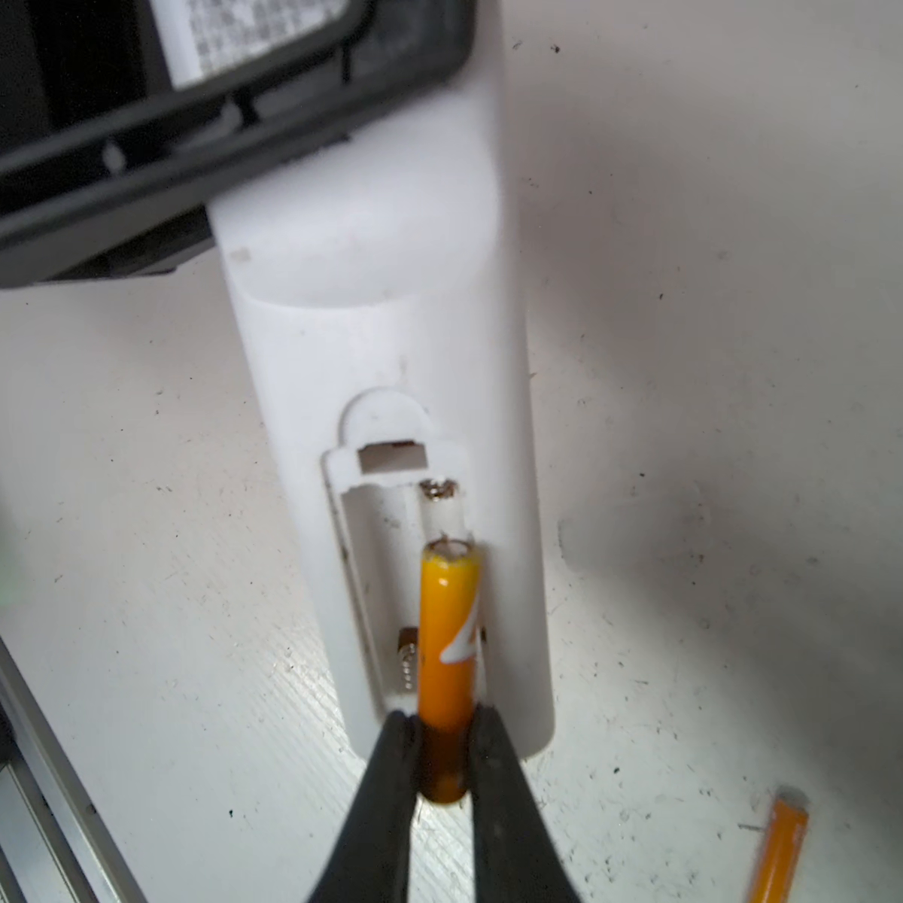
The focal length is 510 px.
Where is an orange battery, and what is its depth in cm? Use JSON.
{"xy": [448, 562], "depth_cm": 8.3}
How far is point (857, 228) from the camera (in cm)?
23.2
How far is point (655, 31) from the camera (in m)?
0.28
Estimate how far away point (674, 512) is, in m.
0.22
